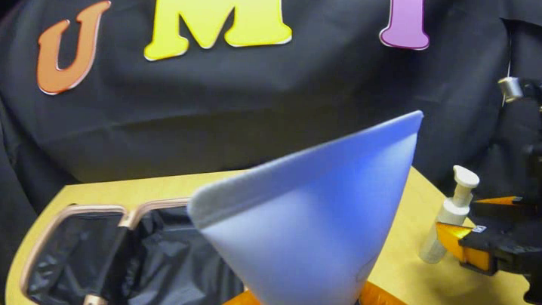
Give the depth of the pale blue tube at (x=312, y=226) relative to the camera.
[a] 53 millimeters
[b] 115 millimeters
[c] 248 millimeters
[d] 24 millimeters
[a] 53 millimeters
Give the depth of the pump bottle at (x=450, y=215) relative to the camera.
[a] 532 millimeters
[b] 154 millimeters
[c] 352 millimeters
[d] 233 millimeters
[d] 233 millimeters
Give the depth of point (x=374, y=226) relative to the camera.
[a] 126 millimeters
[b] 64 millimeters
[b] 64 millimeters
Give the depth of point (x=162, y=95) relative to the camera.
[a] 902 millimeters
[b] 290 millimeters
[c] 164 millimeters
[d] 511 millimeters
[d] 511 millimeters
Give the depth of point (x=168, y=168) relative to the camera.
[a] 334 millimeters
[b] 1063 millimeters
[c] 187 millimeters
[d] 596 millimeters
[d] 596 millimeters
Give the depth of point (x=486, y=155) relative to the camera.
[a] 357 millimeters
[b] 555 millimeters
[b] 555 millimeters
